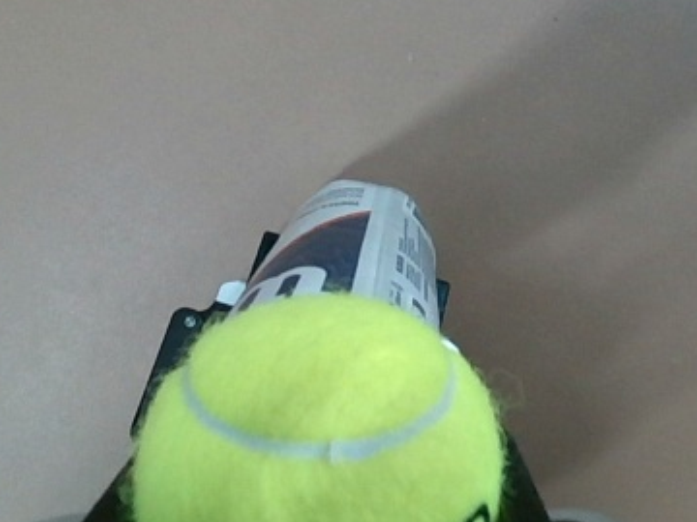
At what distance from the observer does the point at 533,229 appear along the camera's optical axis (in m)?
0.379

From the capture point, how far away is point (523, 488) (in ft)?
0.442

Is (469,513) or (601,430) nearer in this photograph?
(469,513)

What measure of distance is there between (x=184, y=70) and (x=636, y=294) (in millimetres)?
257

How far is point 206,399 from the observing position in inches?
4.90

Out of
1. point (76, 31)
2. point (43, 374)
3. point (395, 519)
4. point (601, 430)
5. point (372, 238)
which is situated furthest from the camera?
point (43, 374)

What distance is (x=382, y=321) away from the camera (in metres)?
0.135

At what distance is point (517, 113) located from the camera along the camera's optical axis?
36.2 centimetres

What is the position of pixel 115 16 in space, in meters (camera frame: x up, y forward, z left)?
(0.123, 0.370, 0.117)

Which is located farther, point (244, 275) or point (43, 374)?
point (43, 374)

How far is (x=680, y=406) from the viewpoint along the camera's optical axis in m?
0.398

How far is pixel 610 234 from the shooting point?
375 millimetres

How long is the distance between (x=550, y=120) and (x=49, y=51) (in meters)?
0.256

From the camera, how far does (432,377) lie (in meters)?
0.129

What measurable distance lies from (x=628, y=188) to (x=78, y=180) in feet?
0.931

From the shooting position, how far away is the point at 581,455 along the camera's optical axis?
413 millimetres

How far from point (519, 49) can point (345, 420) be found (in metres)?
0.280

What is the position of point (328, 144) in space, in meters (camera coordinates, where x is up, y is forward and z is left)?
(0.060, 0.378, 0.010)

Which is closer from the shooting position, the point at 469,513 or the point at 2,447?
the point at 469,513

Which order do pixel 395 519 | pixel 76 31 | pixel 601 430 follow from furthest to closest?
1. pixel 601 430
2. pixel 76 31
3. pixel 395 519

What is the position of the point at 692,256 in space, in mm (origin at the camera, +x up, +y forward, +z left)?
(3, 374, -174)

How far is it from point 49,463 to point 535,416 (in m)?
0.279

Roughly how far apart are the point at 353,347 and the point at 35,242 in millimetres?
331
